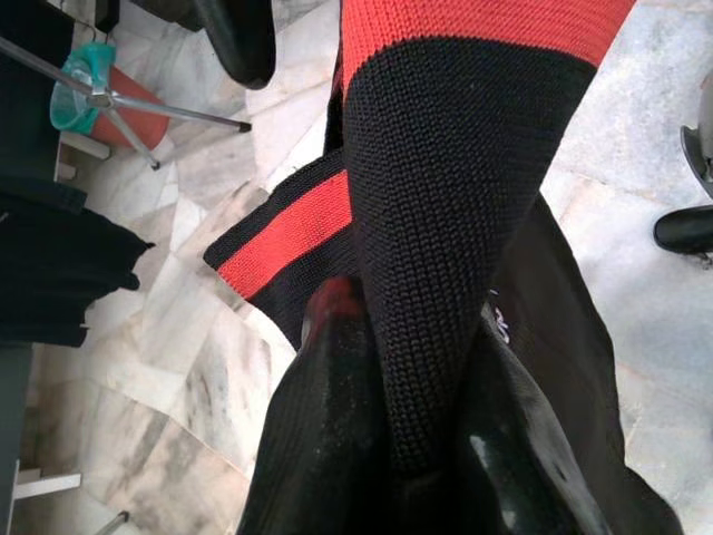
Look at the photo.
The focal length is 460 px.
camera-to-red-striped collar located at column 446, row 202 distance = 5.9 cm.
direct distance the surface at column 690, row 486–the red-striped collar located at column 446, row 202 = 77.5 cm.
sensor-to-surface at column 624, row 193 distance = 72.8 cm.
depth of the surface at column 365, row 128 = 6.4 cm.
foreground pick, the surface at column 690, row 486 vs the surface at column 486, row 151 = The surface at column 486, row 151.
farther from lens, the surface at column 389, row 379 or the surface at column 626, row 187 = The surface at column 626, row 187.
point-to-point distance the surface at column 624, row 193–the surface at column 626, row 187 = 1.0 cm.
